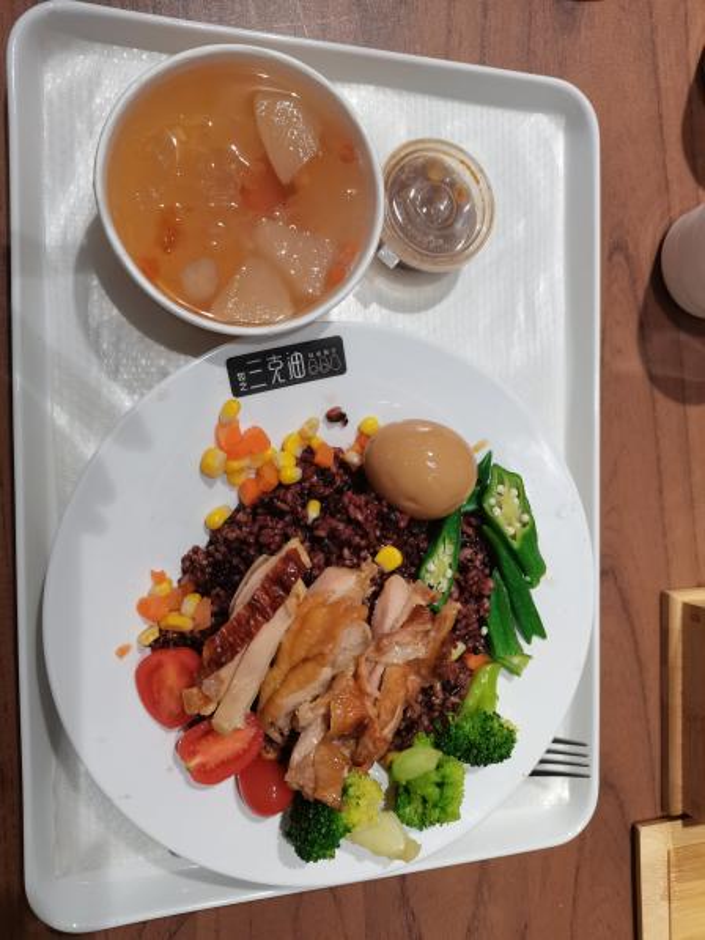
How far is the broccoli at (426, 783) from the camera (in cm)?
36.1
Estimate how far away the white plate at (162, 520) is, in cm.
36.2
